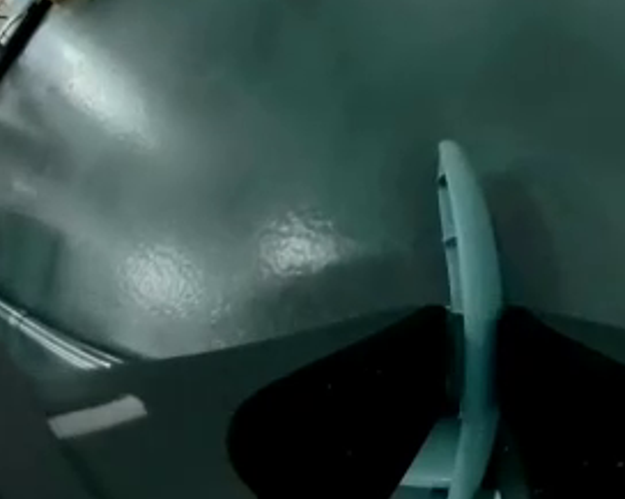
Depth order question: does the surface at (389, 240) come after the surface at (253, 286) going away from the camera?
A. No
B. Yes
A
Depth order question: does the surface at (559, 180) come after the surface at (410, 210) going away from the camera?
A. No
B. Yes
A
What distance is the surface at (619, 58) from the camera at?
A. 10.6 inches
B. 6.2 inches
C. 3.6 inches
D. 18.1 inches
C
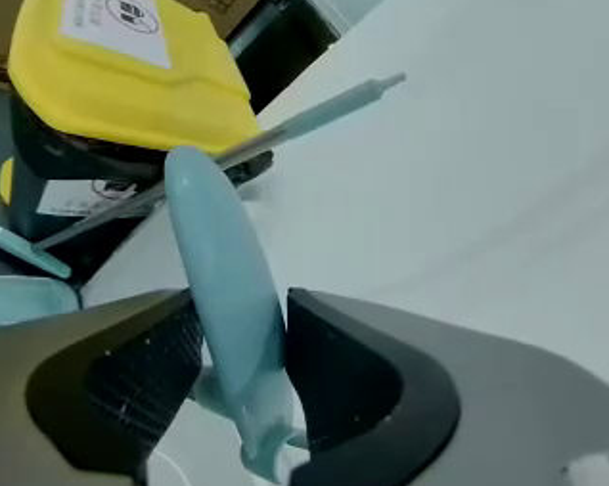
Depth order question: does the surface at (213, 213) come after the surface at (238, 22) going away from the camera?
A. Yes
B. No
B
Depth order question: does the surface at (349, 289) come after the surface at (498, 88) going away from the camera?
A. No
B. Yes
B
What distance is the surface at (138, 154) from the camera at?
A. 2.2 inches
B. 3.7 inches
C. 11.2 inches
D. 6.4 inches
C
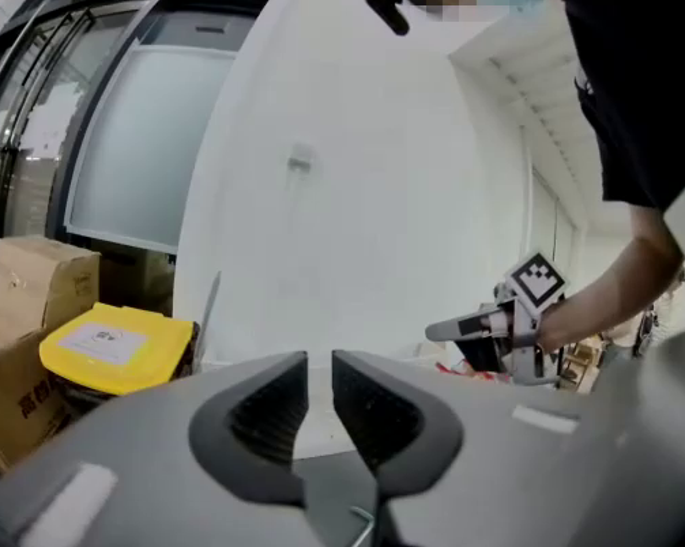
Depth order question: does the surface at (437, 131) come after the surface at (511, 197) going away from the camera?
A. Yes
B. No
B
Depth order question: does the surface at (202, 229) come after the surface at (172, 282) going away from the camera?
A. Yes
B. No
B
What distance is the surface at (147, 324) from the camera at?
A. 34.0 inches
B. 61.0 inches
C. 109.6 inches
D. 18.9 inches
D
